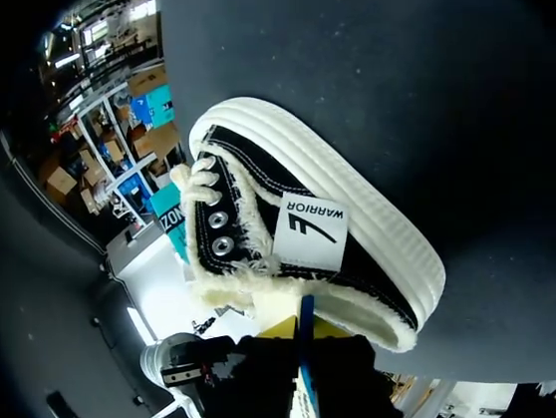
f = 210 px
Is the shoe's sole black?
No, the sole is white.
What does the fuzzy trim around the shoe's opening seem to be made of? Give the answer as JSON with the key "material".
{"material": "fleece or faux fur"}
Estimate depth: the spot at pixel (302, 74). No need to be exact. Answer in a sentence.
The distance between the lens and the spot at pixel (302, 74) is 109 millimetres.
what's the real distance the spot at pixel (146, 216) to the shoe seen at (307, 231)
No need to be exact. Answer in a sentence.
The real-world distance between the spot at pixel (146, 216) and the shoe seen at (307, 231) is approximately 4058 millimetres.
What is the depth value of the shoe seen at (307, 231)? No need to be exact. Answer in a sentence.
The camera depth at the shoe seen at (307, 231) is 99 millimetres.
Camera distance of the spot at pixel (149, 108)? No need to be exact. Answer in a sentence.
From the lens, the spot at pixel (149, 108) is about 1035 millimetres away.
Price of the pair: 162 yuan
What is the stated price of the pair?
The stated price of the pair is 162 yuan.
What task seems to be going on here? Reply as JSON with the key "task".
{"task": "picking up or handling a shoe with a gripper"}
